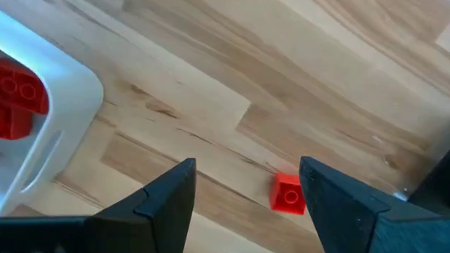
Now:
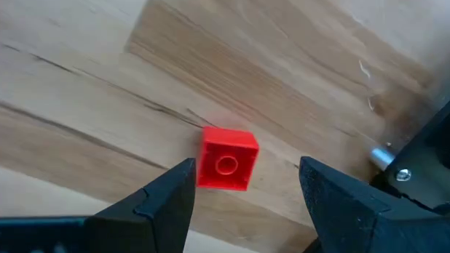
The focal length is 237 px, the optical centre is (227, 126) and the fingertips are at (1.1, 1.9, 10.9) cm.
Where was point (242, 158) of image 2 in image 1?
[299, 192]
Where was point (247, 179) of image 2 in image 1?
[303, 206]
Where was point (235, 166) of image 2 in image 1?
[296, 197]
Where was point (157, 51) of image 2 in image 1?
[252, 131]
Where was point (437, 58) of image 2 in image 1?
[429, 131]
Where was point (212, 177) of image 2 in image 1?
[282, 205]
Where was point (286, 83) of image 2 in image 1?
[327, 147]
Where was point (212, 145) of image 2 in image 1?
[282, 184]
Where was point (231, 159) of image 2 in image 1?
[293, 193]
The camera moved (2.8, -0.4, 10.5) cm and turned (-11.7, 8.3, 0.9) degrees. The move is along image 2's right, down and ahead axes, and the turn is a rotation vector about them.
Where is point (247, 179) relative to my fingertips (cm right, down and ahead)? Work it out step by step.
Same point in image 1: (303, 206)
Lens distortion: small
Corrected for the turn = (303, 206) rotated by (11.7, -8.3, -0.9) degrees = (265, 152)
Shift in y = 152 - 179 = -27 px
Pixels from centre = 152 - 126 = 26 px
Depth = (focal length * move down - pixels from centre * move ahead) / shift = (237 * (-0.4) - 26 * 10.5) / (-27) = (-94.8 - 273) / (-27) = -367.8 / (-27) = 13.6 cm
Right of the camera = (x - centre x) * depth / focal length = (247 - 227) * 13.6 / 237 = 1.1 cm
Down from the camera = (y - centre y) * depth / focal length = (179 - 126) * 13.6 / 237 = 3.0 cm
From the fingertips = (right, down, depth) - fingertips = (1.1, 3.0, 13.6) - (1.1, 1.9, 10.9) = (0.0, 1.1, 2.7) cm
If I closed now, would that point be between the fingertips? no
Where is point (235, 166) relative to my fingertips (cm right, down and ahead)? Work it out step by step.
Same point in image 1: (296, 197)
Lens distortion: small
Corrected for the turn = (296, 197) rotated by (11.7, -8.3, -0.9) degrees = (259, 144)
Shift in x = 259 - 235 = 24 px
Pixels from centre = 259 - 227 = 32 px
Depth = (focal length * move right - pixels from centre * move ahead) / shift = (237 * 2.8 - 32 * 10.5) / 24 = (663.6 - 336) / 24 = 327.6 / 24 = 13.7 cm
Right of the camera = (x - centre x) * depth / focal length = (235 - 227) * 13.7 / 237 = 0.5 cm
Down from the camera = (y - centre y) * depth / focal length = (166 - 126) * 13.7 / 237 = 2.3 cm
From the fingertips = (right, down, depth) - fingertips = (0.5, 2.3, 13.7) - (1.1, 1.9, 10.9) = (-0.6, 0.4, 2.8) cm
If I closed now, would that point be between the fingertips? no
